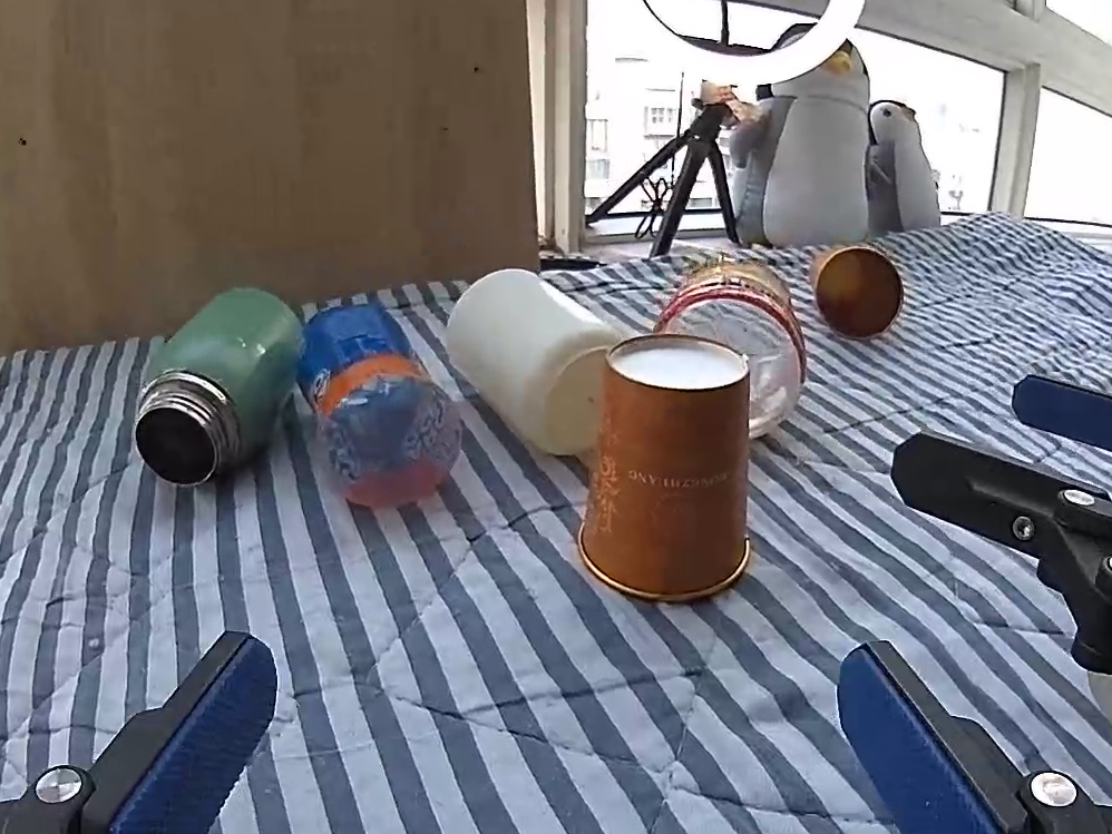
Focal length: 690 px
Question: Which way must the green steel flask move to reach the orange-brown paper cup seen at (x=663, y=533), left or right?
Answer: right

Question: For the wooden board seen at (x=279, y=86) to reach the green steel flask, which depth direction relative to the camera is needed: farther or closer?
Answer: closer

Question: compared to the wooden board seen at (x=279, y=86), is the orange-brown paper cup farther from or closer to the camera?
Answer: closer

Question: To reach the orange-brown paper cup, does the wooden board seen at (x=279, y=86) need to go left or right, judging by the image?
Answer: right

Question: Is the orange-brown paper cup less than 9 cm wide from edge to edge? (Y/N)
Answer: Y

Question: Quick one: in the image, is the wooden board seen at (x=279, y=86) down or up from the green steel flask?
Answer: up

